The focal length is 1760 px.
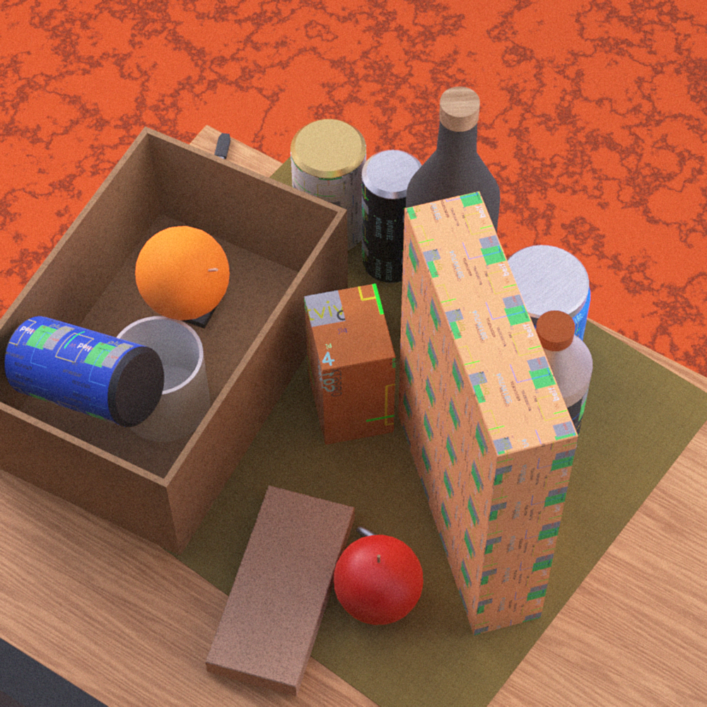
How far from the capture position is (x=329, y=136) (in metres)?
1.538

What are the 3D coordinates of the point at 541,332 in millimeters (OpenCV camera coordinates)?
(146, -16, 1365)

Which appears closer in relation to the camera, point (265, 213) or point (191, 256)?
point (191, 256)

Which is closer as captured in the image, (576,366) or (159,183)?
(576,366)

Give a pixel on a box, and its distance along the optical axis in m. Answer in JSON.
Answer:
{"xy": [481, 412], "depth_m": 1.186}

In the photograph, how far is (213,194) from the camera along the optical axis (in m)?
1.571

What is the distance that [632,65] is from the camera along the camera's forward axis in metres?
2.968

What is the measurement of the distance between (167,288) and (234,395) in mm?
107

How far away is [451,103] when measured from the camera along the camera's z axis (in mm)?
1325

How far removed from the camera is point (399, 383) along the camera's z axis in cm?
154.6

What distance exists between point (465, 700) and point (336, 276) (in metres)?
0.390

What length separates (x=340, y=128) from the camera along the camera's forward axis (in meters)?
1.544

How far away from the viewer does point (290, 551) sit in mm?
1436

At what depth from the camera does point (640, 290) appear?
2722 millimetres

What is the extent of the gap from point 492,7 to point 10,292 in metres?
0.972

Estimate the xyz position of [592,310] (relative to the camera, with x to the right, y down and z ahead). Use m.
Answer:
(0.367, -0.066, 2.702)

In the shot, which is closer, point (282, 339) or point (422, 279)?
point (422, 279)

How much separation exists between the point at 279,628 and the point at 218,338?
0.294m
